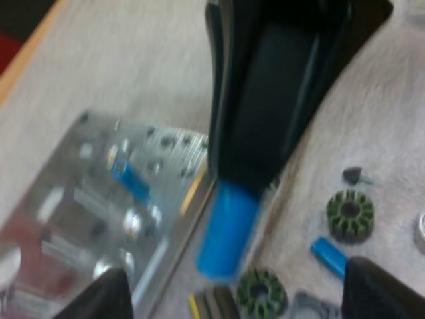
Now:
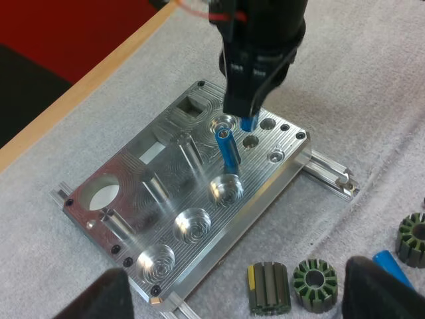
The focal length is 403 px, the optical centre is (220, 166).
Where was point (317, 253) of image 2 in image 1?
[257, 262]
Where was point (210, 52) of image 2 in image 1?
[91, 76]
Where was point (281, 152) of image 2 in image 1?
[190, 166]
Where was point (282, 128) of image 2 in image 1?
[185, 141]
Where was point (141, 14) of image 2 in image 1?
[12, 53]
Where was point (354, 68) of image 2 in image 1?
hidden
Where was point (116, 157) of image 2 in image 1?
[8, 222]
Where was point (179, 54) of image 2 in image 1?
[58, 86]
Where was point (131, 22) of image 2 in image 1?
[2, 64]
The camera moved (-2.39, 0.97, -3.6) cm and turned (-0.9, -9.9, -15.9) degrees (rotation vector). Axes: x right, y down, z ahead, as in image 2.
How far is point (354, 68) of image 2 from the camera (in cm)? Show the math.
Same point in image 1: hidden, so can't triangulate
Estimated depth ≈ 54.1 cm
